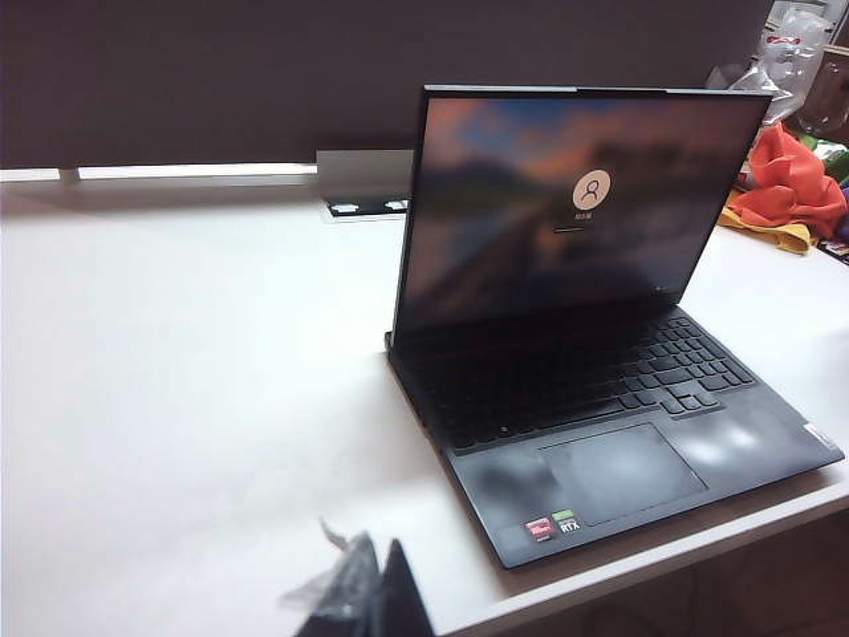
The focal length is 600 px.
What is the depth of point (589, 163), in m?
0.532
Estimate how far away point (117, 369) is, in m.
0.537
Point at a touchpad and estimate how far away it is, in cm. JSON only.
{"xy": [624, 471], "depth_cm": 49.5}
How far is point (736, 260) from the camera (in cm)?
87.8
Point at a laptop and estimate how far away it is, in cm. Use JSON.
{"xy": [588, 414], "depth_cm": 54.2}
